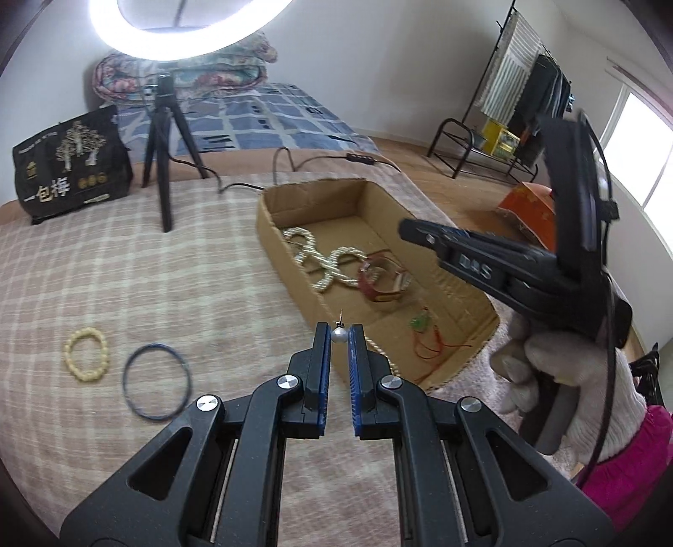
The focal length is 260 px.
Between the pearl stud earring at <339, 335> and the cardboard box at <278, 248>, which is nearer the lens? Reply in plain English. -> The pearl stud earring is nearer the lens.
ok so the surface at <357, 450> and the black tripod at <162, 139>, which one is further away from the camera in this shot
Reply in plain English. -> The black tripod at <162, 139> sits farther back.
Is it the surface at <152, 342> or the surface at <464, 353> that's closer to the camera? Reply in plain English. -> The surface at <152, 342> is nearer.
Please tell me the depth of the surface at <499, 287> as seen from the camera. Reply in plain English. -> It's roughly 10.3 cm from the lens.
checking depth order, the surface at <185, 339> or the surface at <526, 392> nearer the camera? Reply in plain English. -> The surface at <526, 392>, it seems.
